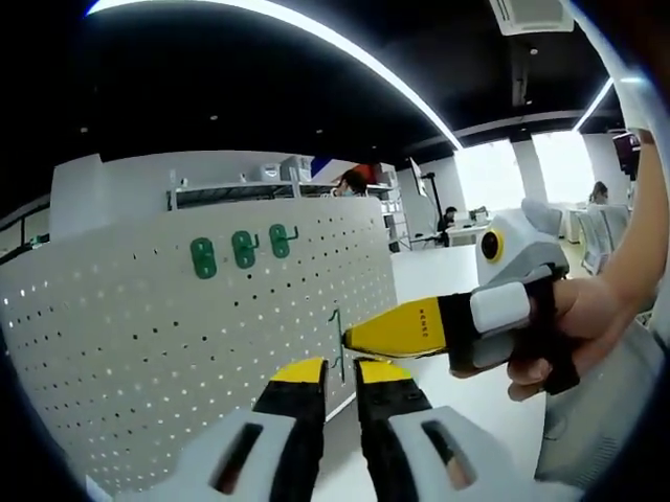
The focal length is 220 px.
what's the real distance point (421, 184) to point (473, 316)
Answer:
approximately 2224 millimetres
i need the depth for point (421, 184)
Answer:
approximately 2039 millimetres
Say whether the white worktop near (461, 397) sits closer to the lens than point (382, 67) does.
Answer:
yep
Next: point (355, 315) or point (473, 316), which is closer to the camera?
Answer:
point (473, 316)
Please compare point (203, 290) and point (389, 194) and say which is nearer to the camera.
Answer:
point (203, 290)
What's the length of the vector from point (355, 315) to the white worktop near (461, 397)?
Answer:
approximately 253 millimetres
What's the depth of point (328, 241) in this frame?
Answer:
approximately 348 millimetres
